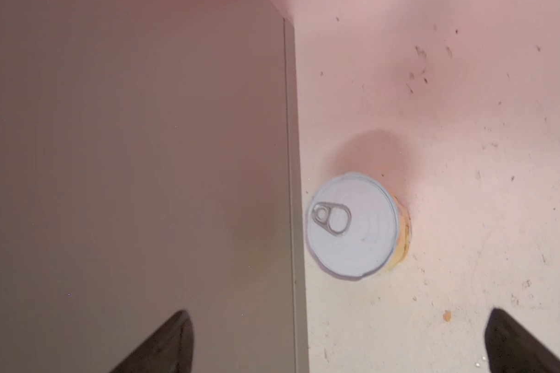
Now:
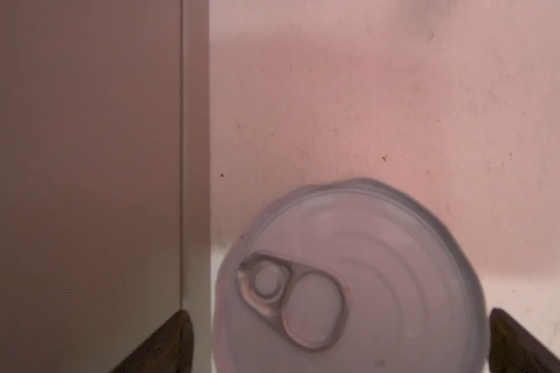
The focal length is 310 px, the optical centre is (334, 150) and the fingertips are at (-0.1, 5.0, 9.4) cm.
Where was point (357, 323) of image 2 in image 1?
[354, 223]
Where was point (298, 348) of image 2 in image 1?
[333, 232]
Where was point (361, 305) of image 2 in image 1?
[355, 216]
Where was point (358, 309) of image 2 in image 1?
[354, 218]
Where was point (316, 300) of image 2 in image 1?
[339, 216]
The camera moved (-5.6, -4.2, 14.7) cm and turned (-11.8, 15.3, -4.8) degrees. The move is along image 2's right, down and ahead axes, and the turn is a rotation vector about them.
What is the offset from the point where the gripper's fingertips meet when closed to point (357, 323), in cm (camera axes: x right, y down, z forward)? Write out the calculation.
Match in image 1: (354, 223)
Lens distortion: small
With the camera's turn undone = (354, 223) rotated by (11.8, -15.3, 4.8) degrees = (267, 156)
Parallax in y = 156 − 323 = -167 px
Pixels from centre = 156 − 150 = 6 px
Depth = (focal length × move down − pixels from centre × move ahead) ÷ parallax = (310 × (-4.2) − 6 × 14.7) ÷ (-167) = (-1302 − 88.2) ÷ (-167) = -1390.2 ÷ (-167) = 8.3 cm
Right of the camera ≈ 0.6 cm
Down from the camera ≈ 4.4 cm
Offset = (right, down, depth) − fingertips = (0.6, 4.4, 8.3) − (-0.1, 5.0, 9.4) = (0.7, -0.6, -1.1) cm
Would the fingertips close on that exact spot? maybe
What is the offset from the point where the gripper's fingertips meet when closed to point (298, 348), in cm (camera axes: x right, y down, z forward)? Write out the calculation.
Match in image 1: (333, 232)
Lens distortion: small
With the camera's turn undone = (333, 232) rotated by (11.8, -15.3, 4.8) degrees = (245, 164)
Parallax in y = 164 − 348 = -184 px
Pixels from centre = 164 − 150 = 14 px
Depth = (focal length × move down − pixels from centre × move ahead) ÷ parallax = (310 × (-4.2) − 14 × 14.7) ÷ (-184) = (-1302 − 205.8) ÷ (-184) = -1507.8 ÷ (-184) = 8.2 cm
Right of the camera ≈ -0.9 cm
Down from the camera ≈ 4.9 cm
Offset = (right, down, depth) − fingertips = (-0.9, 4.9, 8.2) − (-0.1, 5.0, 9.4) = (-0.8, -0.1, -1.2) cm
Would the fingertips close on that exact spot? yes
